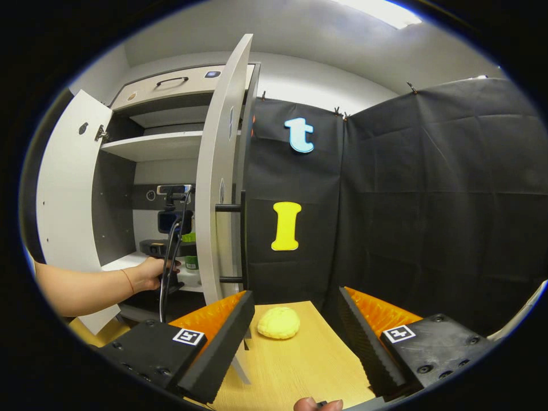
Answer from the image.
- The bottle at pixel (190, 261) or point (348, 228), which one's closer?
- The bottle at pixel (190, 261).
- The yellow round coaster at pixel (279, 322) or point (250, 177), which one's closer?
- The yellow round coaster at pixel (279, 322).
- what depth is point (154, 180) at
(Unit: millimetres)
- 644 millimetres.
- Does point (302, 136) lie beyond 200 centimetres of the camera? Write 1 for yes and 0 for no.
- 0
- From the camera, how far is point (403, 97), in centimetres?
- 63.9 centimetres.
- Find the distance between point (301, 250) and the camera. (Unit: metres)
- 1.058 metres.
